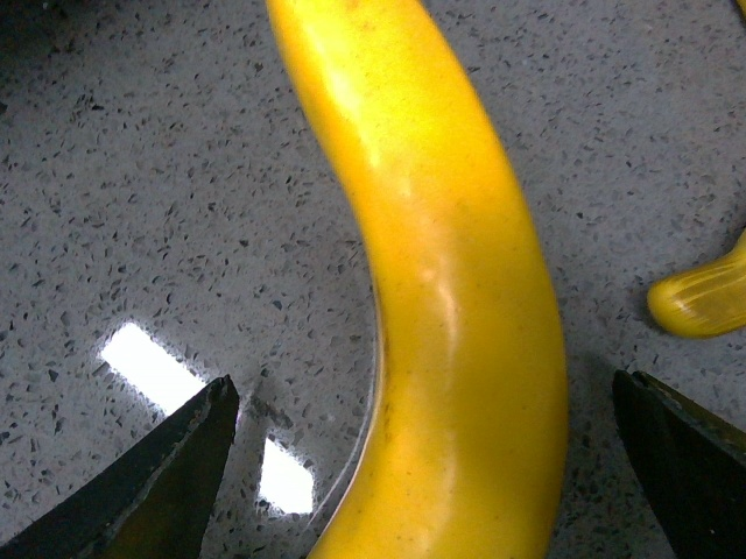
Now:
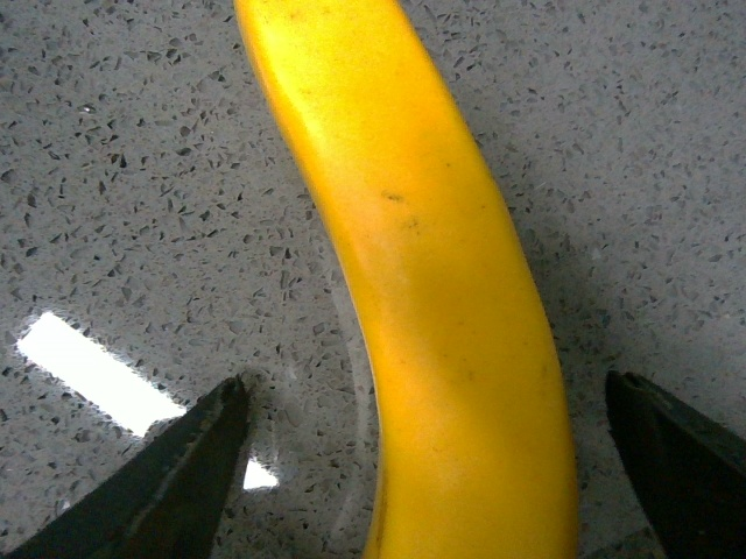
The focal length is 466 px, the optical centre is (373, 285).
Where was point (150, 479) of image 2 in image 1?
on the gripper
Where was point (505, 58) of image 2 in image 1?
out of view
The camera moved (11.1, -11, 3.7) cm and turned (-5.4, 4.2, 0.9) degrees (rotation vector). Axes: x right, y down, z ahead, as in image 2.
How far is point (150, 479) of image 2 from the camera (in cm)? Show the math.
Same point in image 1: it moves with the camera, so can't triangulate
Depth by eye ≈ 6.9 cm
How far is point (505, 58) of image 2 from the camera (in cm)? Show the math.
Same point in image 1: out of view, so can't triangulate
Depth by eye ≈ 12.2 cm
